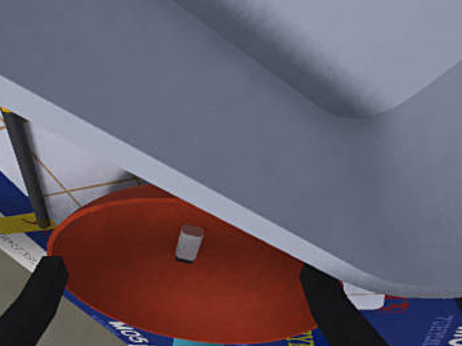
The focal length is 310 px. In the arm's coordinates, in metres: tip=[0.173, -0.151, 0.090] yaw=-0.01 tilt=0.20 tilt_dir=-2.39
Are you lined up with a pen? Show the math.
Pen: at (26, 165)
Going straight down, the gripper lands at: (198, 189)
Offset right in the picture ≈ -0.112 m
Offset up in the picture ≈ -0.014 m (as if seen from straight overhead; perspective puts the point's pixel above the landing spot)
Picture right, in the arm's axes = (cos(yaw), sin(yaw)) = (cos(-0.01), sin(-0.01)) = (1.000, -0.010)
Picture up, in the arm's axes = (-sin(yaw), cos(yaw)) = (0.010, 1.000)
Move = offset right × picture right + offset up × picture up = -0.112 × (1.000, -0.010) + (-0.014) × (0.010, 1.000) = (-0.112, -0.013) m
New position = tip + move = (0.173, -0.151) + (-0.112, -0.013) = (0.061, -0.164) m
Length of the move = √((-0.112)² + (-0.013)²) = 0.113 m
Lined up (within 0.02 m)? 0.113 ≥ 0.02, so no
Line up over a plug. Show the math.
Plug: at (188, 243)
Going straight down, the gripper lands at: (198, 189)
Offset right in the picture ≈ -0.006 m
Offset up in the picture ≈ -0.072 m
Picture right, in the arm's axes = (cos(yaw), sin(yaw)) = (cos(-0.01), sin(-0.01)) = (1.000, -0.010)
Picture up, in the arm's axes = (-sin(yaw), cos(yaw)) = (0.010, 1.000)
Move = offset right × picture right + offset up × picture up = -0.006 × (1.000, -0.010) + (-0.072) × (0.010, 1.000) = (-0.007, -0.072) m
New position = tip + move = (0.173, -0.151) + (-0.007, -0.072) = (0.166, -0.223) m
Length of the move = √((-0.007)² + (-0.072)²) = 0.072 m
Lined up to begin with (within 0.02 m)? 0.072 ≥ 0.02, so no
